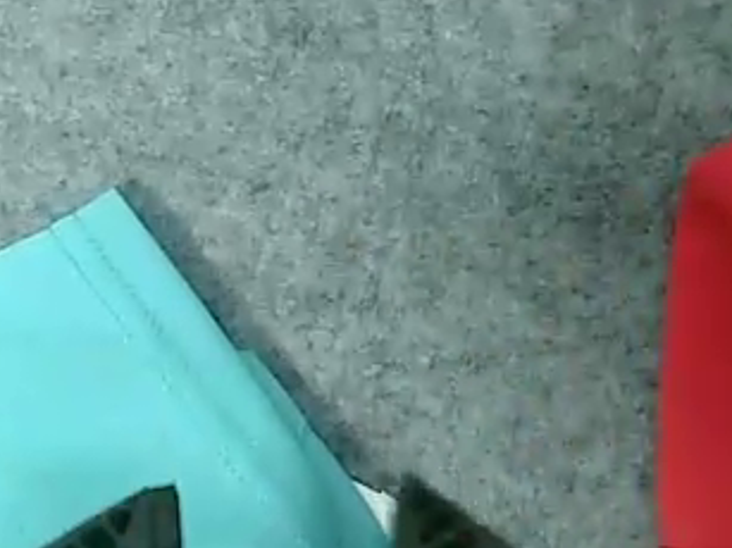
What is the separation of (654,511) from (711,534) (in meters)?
0.014

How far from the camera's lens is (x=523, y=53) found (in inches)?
9.91

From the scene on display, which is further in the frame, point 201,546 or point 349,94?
point 349,94

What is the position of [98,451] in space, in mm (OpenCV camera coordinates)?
(-56, 37, 221)

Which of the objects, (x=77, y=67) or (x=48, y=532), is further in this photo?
(x=77, y=67)

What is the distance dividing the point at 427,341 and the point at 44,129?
0.103 metres

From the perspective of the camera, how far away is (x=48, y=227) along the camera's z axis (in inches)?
9.72

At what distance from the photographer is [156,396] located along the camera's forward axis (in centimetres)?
22.8

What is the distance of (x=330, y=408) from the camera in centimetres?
24.7

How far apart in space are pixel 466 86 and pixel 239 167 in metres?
0.055

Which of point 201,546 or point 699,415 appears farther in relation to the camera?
point 699,415

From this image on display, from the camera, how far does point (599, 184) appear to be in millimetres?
251

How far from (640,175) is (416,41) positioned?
5.9 centimetres

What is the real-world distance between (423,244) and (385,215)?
1.1 centimetres

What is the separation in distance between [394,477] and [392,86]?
9.0cm

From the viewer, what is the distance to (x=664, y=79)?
0.828 ft

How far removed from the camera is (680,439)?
0.786 ft

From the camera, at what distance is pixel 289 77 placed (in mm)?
251

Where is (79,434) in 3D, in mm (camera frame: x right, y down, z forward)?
(-61, 34, 222)

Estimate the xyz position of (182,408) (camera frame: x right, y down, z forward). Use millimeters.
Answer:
(-39, 29, 227)

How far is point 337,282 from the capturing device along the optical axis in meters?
0.249
